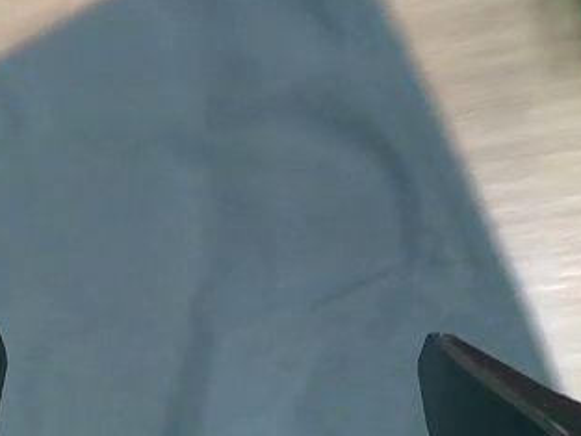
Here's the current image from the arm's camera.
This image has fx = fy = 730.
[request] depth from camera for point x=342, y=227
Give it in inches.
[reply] 14.3
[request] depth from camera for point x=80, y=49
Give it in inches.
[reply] 14.4
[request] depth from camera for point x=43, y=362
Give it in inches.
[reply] 14.6
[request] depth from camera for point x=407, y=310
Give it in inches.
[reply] 14.2
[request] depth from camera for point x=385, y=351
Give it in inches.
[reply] 14.3
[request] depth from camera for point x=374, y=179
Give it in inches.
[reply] 14.2
